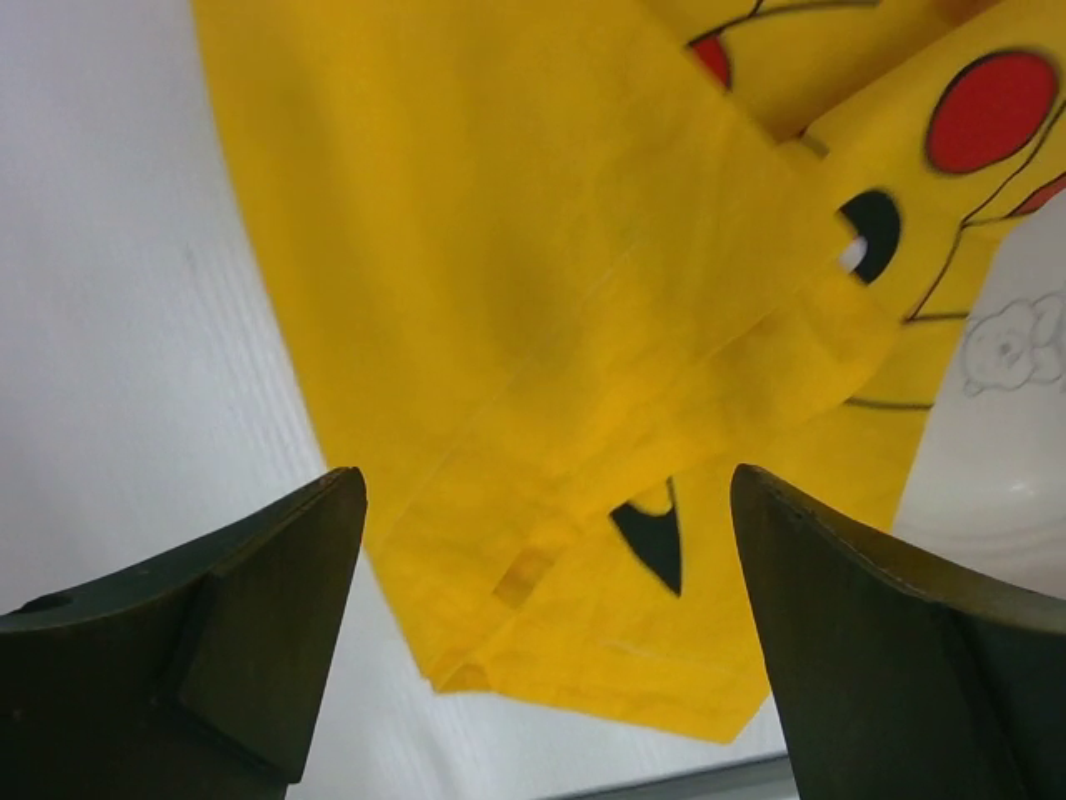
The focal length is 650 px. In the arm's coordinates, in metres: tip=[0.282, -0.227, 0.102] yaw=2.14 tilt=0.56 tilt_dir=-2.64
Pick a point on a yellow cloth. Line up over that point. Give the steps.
Yellow cloth: at (557, 284)
Spot straight below the gripper: (538, 381)
Gap right in the image ≈ 0.006 m
Gap up in the image ≈ 0.034 m
Image right, in the arm's axes = (cos(yaw), sin(yaw)) = (cos(2.14), sin(2.14)) = (-0.539, 0.842)
Image up, in the arm's axes = (-sin(yaw), cos(yaw)) = (-0.842, -0.539)
Move = gap right × image right + gap up × image up = 0.006 × (-0.539, 0.842) + 0.034 × (-0.842, -0.539) = (-0.032, -0.013) m
New position = tip + move = (0.282, -0.227) + (-0.032, -0.013) = (0.250, -0.240) m
Distance to move = √((-0.032)² + (-0.013)²) = 0.035 m
Lined up to begin with (within 0.02 m)? 0.035 ≥ 0.02, so no
